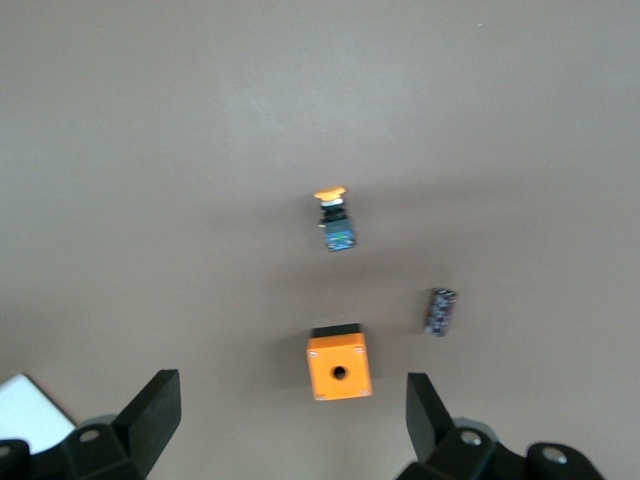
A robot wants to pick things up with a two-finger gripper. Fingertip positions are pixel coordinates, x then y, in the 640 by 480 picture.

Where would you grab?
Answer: [[311, 222], [356, 214]]

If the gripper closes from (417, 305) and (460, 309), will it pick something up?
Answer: Yes

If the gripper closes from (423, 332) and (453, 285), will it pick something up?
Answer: Yes

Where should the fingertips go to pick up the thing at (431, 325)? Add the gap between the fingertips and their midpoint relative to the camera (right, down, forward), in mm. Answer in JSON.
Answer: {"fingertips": [[422, 307], [454, 312]], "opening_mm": 46, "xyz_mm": [162, 96, 541]}

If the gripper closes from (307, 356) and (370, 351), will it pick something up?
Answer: Yes

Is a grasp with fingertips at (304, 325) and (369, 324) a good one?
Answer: No

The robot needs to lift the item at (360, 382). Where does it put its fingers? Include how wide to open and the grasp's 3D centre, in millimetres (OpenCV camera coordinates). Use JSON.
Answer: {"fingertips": [[307, 364], [372, 357]], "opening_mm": 90, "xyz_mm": [24, 166, 538]}

